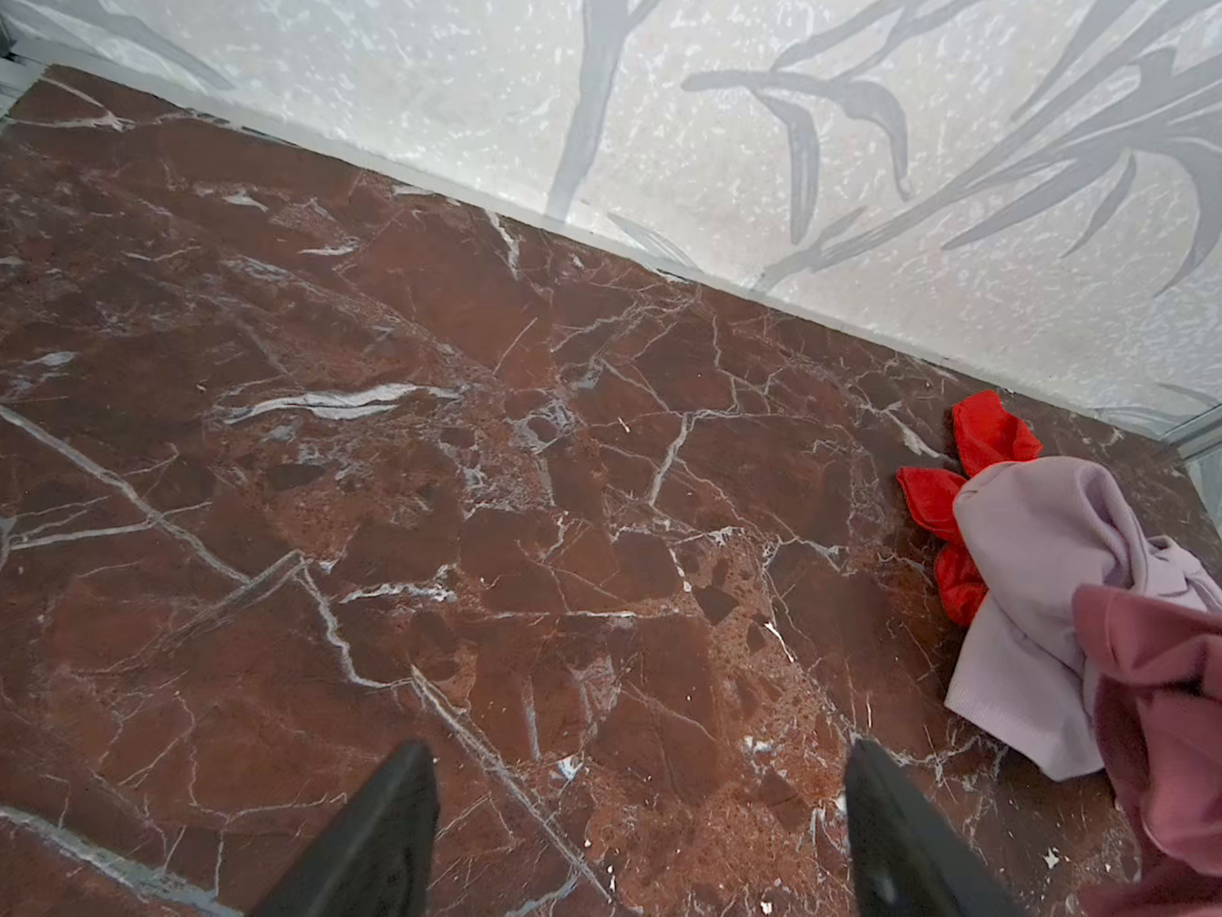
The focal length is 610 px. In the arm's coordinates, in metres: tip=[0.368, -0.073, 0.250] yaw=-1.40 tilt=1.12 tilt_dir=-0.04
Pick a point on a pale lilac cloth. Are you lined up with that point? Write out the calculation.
Pale lilac cloth: at (1036, 565)
Going straight down, the gripper lands at: (430, 858)
Gap right in the picture ≈ 0.345 m
Gap up in the picture ≈ 0.149 m
Picture right, in the arm's axes = (cos(yaw), sin(yaw)) = (cos(-1.40), sin(-1.40)) = (0.170, -0.985)
Picture up, in the arm's axes = (-sin(yaw), cos(yaw)) = (0.985, 0.170)
Move = gap right × picture right + gap up × picture up = 0.345 × (0.170, -0.985) + 0.149 × (0.985, 0.170) = (0.205, -0.314) m
Goal = tip + move = (0.368, -0.073) + (0.205, -0.314) = (0.573, -0.387) m
Distance to move = √(0.205² + (-0.314)²) = 0.375 m
Lined up (within 0.02 m)? 0.375 ≥ 0.02, so no
